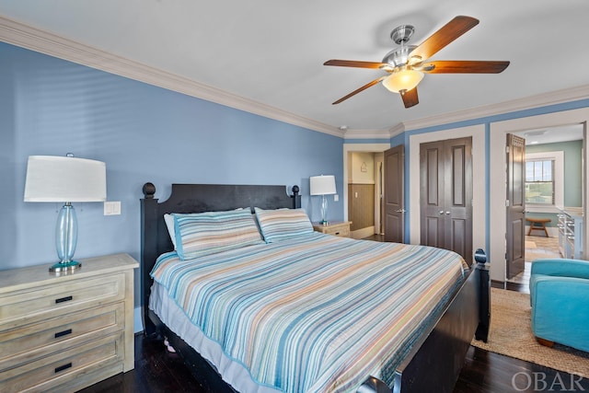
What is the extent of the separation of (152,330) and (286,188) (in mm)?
2320

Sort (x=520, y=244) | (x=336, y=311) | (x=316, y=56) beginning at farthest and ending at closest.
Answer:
(x=520, y=244) > (x=316, y=56) > (x=336, y=311)

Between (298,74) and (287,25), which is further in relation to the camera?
(298,74)

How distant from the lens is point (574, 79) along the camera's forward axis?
2.79 meters

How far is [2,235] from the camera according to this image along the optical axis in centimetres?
177

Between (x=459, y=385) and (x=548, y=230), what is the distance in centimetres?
724

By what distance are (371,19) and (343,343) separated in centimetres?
198

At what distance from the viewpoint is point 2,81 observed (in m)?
1.78

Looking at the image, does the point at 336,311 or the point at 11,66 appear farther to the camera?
the point at 11,66

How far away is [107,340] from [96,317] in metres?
0.19

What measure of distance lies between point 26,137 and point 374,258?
2759mm

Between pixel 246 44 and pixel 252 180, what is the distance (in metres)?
1.63

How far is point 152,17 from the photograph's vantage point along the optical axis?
1.75m

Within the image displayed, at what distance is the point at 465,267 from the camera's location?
7.46ft

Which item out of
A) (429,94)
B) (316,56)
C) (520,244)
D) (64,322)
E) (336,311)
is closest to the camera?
(336,311)

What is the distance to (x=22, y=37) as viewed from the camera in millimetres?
1834

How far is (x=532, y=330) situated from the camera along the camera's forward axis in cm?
213

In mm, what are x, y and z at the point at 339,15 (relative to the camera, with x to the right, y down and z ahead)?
(303, -1230, 1722)

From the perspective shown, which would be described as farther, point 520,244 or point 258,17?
point 520,244

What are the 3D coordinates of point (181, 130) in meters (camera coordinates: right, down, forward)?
(-1.18, -0.70, 2.66)

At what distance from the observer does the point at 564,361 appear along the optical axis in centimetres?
189

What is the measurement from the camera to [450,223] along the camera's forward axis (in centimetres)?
402

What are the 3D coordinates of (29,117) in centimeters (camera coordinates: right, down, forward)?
(-194, -58, 186)
